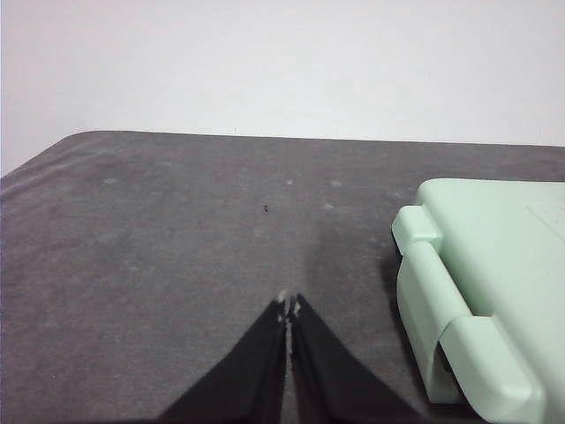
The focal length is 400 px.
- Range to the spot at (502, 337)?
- The camera is 197 mm from the spot at (502, 337).
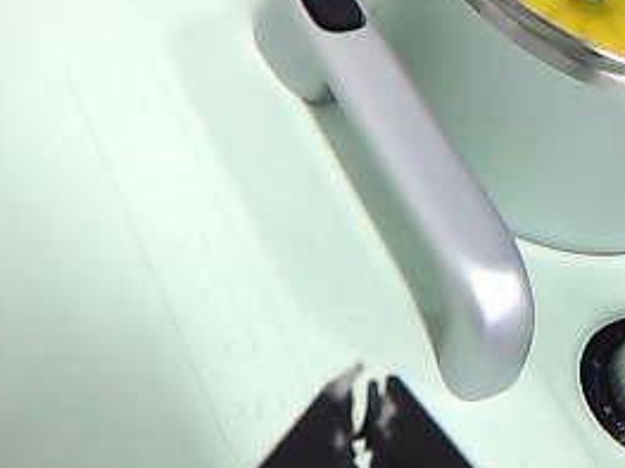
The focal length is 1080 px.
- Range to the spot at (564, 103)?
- The camera is 323 mm from the spot at (564, 103).
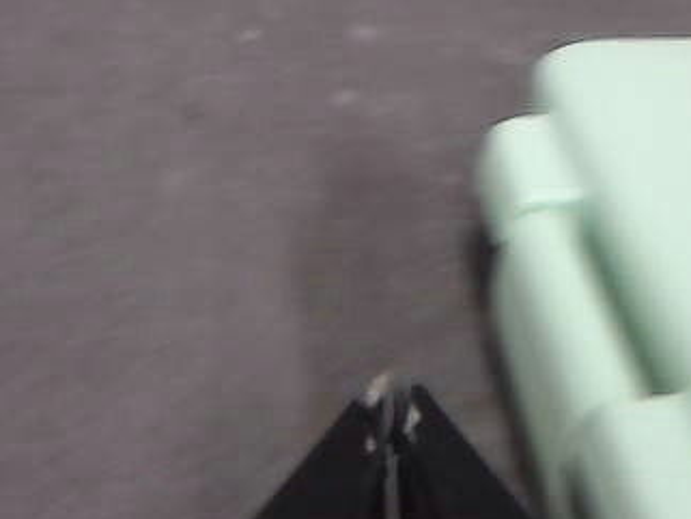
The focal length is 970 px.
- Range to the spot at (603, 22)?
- The camera is 549 mm from the spot at (603, 22).
